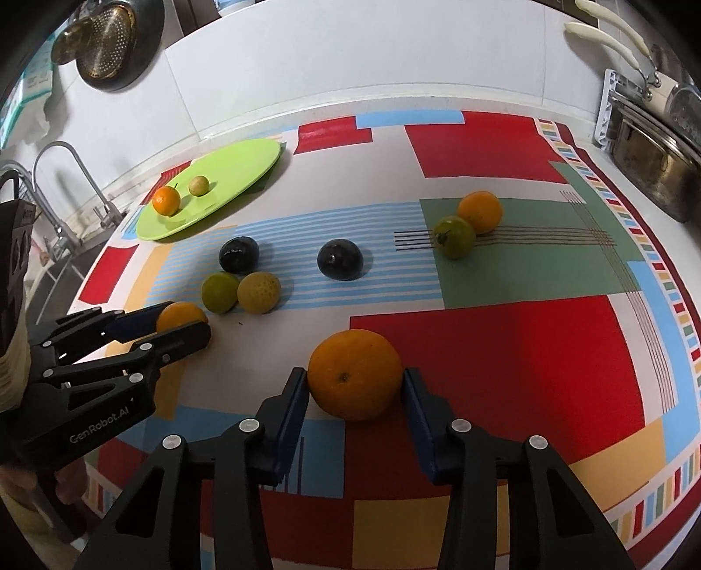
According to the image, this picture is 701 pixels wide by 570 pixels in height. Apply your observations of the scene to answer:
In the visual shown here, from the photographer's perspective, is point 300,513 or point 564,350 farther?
point 564,350

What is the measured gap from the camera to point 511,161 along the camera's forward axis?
0.774 ft

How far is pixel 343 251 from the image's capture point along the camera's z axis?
6.11 inches

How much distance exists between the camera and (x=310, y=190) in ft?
0.793

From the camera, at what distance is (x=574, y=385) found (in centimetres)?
10.6

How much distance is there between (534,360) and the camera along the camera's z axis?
0.395 feet

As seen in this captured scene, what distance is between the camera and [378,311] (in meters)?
0.154

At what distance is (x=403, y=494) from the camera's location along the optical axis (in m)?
0.097

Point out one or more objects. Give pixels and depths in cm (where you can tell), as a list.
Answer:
- green fruit (454, 237): 15.2 cm
- faucet (111, 214)
- larger orange (355, 373): 10.1 cm

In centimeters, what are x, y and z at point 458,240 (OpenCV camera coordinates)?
(6.3, -3.7, 15.2)

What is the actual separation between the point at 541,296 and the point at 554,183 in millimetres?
169

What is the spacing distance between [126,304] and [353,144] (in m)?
0.318

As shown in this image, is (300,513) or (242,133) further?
(242,133)

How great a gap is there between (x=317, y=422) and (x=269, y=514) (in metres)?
0.056

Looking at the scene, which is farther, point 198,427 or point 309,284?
point 309,284

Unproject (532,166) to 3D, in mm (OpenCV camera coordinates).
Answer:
(200, -152, 228)

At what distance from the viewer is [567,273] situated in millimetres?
146

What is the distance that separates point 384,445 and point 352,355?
48 mm
